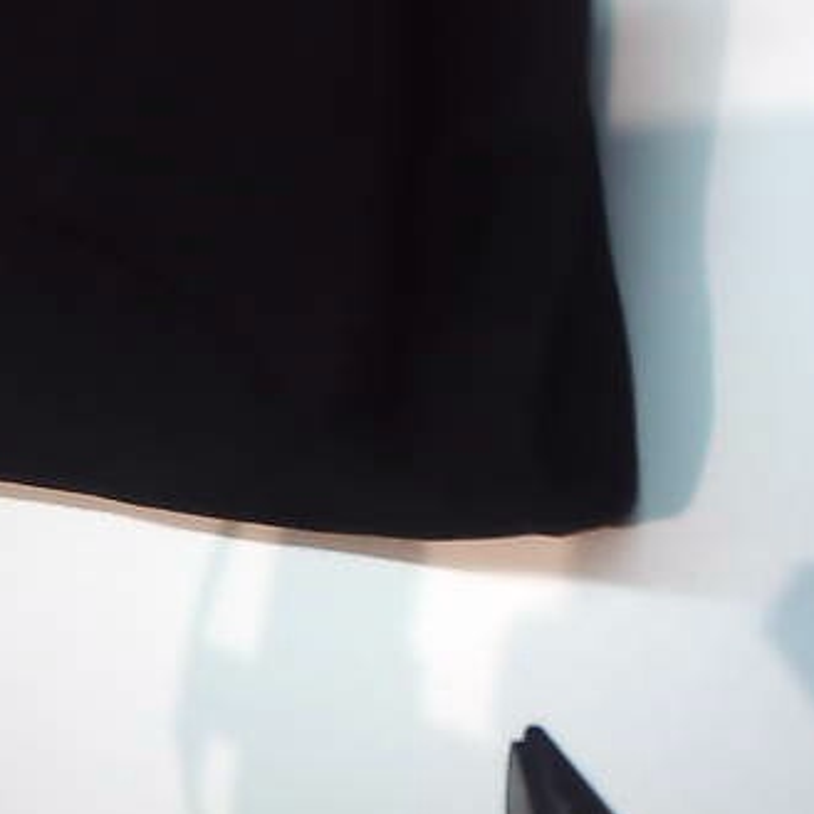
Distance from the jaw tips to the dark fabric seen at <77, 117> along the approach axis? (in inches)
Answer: Around 7.0 inches
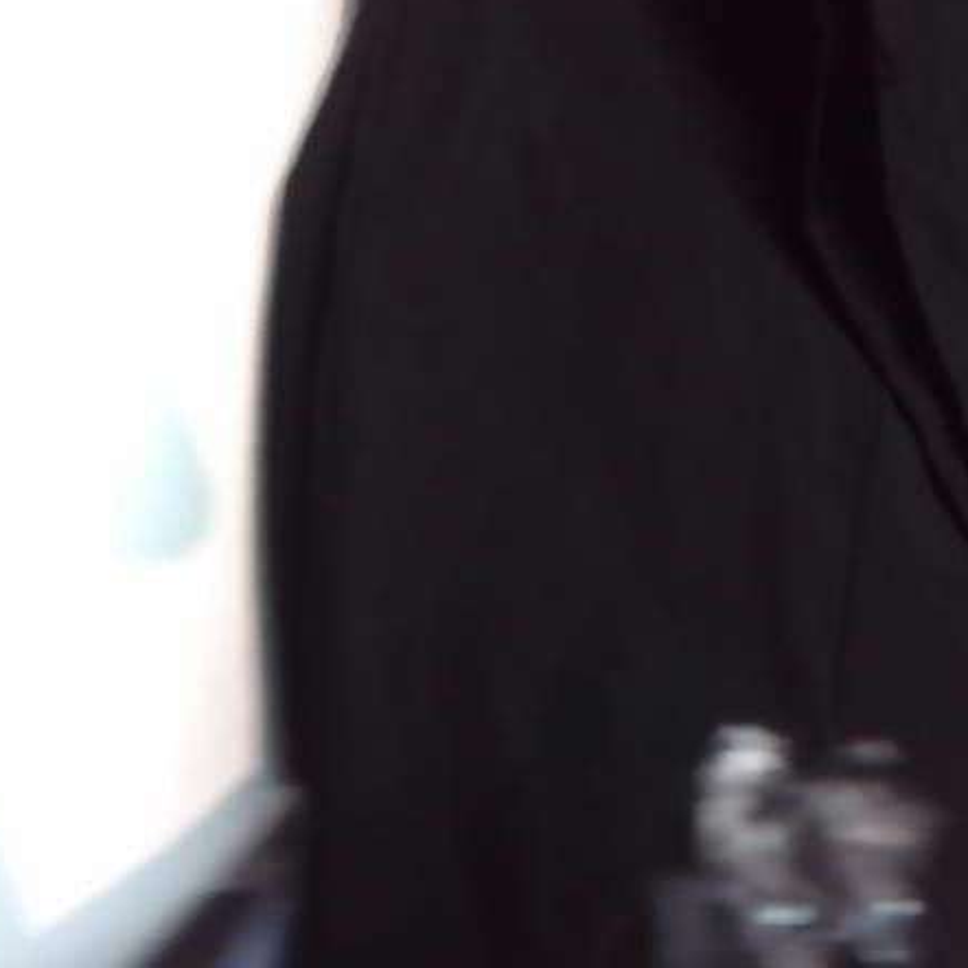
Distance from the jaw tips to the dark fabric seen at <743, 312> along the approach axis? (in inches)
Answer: Around 4.4 inches
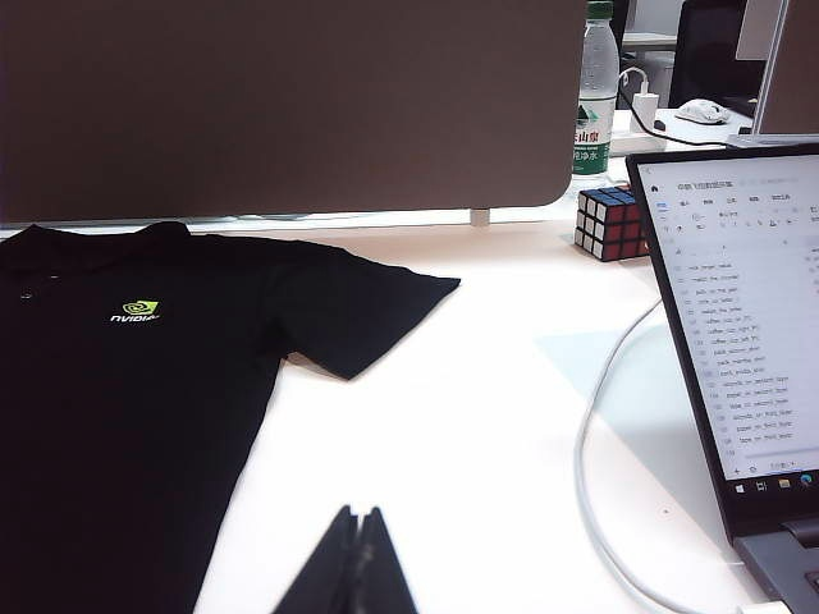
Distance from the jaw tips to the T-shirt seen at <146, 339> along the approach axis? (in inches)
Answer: Around 12.2 inches
